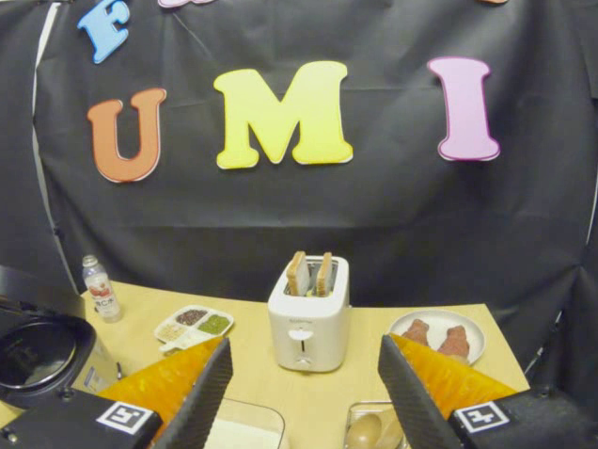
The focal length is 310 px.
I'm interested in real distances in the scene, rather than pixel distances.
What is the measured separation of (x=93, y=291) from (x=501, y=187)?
3.580 feet

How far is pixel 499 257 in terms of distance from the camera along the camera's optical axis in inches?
28.55

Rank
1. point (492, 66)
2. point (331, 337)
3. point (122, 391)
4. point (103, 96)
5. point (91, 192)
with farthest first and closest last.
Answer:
point (91, 192), point (103, 96), point (492, 66), point (331, 337), point (122, 391)

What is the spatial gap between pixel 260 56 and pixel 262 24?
12.1 cm

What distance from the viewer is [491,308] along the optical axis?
2.528 feet

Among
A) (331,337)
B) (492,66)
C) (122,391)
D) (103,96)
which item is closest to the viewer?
(122,391)

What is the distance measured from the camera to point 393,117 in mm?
693

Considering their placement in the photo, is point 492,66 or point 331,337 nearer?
point 331,337

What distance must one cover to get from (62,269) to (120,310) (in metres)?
0.533

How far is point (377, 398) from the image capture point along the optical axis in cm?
41.3

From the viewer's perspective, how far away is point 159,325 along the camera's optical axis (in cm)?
65.3

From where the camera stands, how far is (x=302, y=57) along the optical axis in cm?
69.6

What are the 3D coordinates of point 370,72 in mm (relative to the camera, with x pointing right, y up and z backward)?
(188, 447, -678)

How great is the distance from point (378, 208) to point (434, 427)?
0.716m

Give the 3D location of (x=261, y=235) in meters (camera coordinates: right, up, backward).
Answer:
(-0.101, -0.035, -0.815)

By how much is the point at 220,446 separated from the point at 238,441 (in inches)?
1.15

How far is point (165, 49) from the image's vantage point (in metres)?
0.705

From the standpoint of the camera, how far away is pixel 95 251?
3.006ft

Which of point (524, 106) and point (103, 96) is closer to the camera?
point (524, 106)

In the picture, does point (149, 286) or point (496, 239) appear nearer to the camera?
point (496, 239)

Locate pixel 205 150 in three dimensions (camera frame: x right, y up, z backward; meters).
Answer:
(-0.257, 0.232, -0.782)

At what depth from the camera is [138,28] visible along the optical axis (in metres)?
0.684

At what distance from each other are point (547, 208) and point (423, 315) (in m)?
0.536
